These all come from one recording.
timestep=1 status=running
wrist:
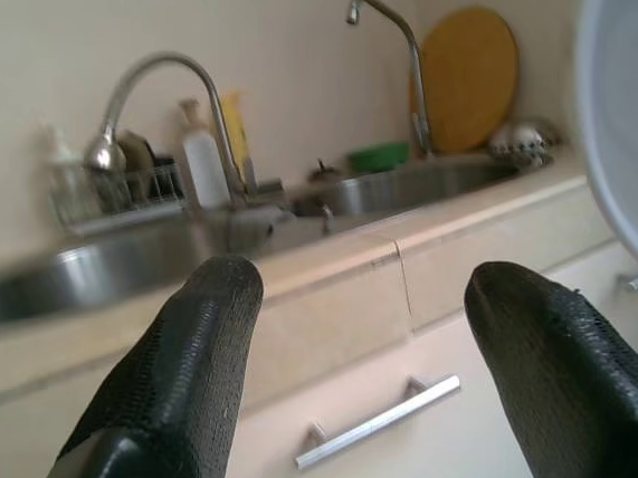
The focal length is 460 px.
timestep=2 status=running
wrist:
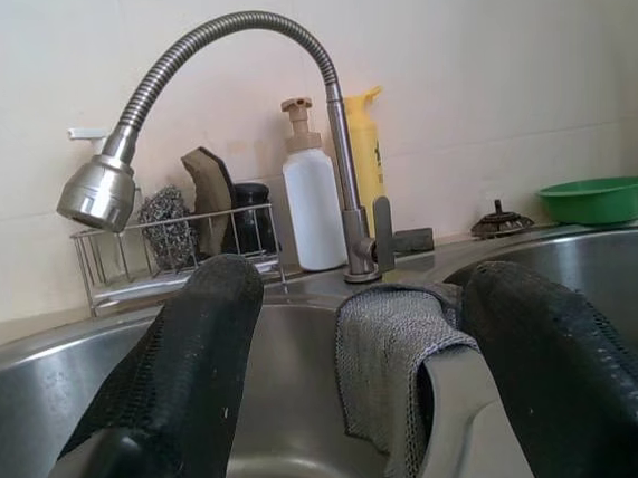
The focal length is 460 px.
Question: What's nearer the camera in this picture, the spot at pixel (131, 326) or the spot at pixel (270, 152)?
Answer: The spot at pixel (131, 326)

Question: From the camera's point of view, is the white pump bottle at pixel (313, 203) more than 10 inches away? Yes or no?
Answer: Yes

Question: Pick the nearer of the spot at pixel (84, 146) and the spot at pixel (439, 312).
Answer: The spot at pixel (439, 312)

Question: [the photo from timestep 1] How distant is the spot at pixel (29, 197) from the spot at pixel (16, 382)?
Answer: 23.5 inches

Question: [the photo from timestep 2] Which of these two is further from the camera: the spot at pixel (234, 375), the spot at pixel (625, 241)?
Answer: The spot at pixel (625, 241)

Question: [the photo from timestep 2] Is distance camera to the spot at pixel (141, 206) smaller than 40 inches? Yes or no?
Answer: Yes

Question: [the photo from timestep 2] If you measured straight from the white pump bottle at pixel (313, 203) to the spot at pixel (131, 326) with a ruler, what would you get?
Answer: 8.7 inches

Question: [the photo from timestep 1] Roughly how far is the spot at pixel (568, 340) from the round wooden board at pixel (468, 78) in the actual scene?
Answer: 35.4 inches

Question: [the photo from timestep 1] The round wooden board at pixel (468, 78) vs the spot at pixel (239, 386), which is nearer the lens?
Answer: The spot at pixel (239, 386)

